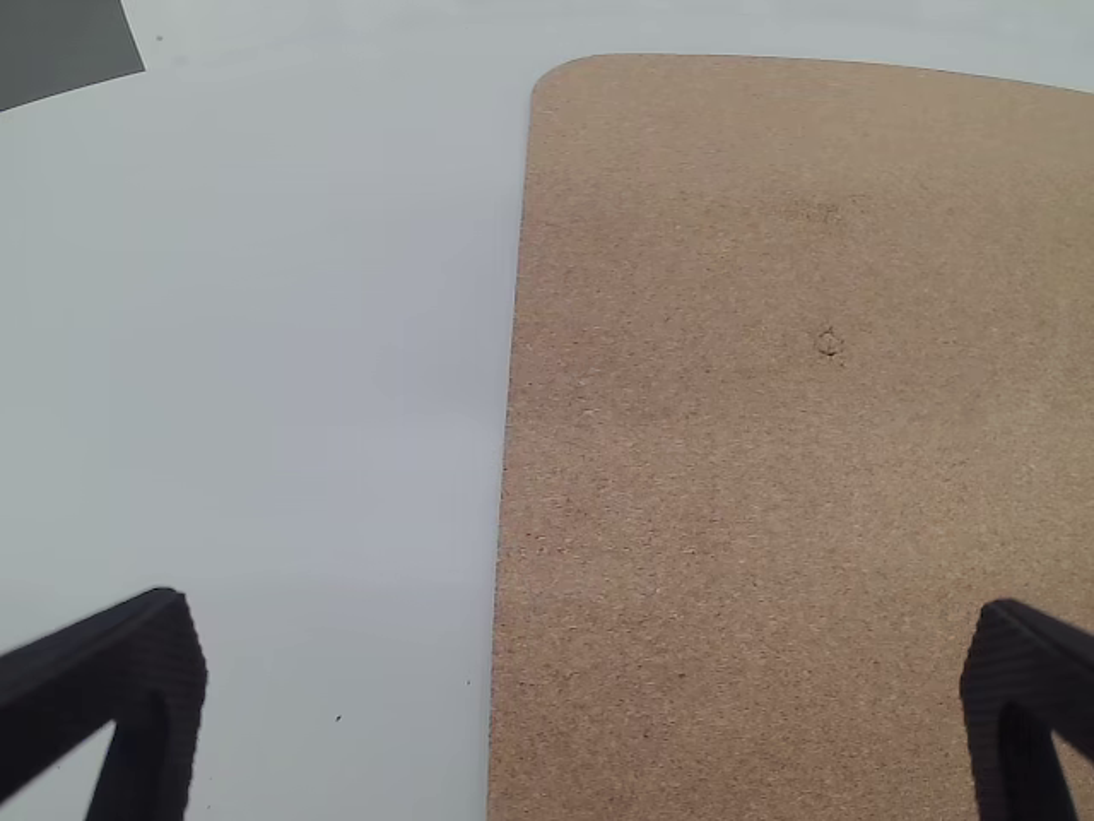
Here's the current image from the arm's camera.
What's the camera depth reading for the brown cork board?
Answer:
348 millimetres
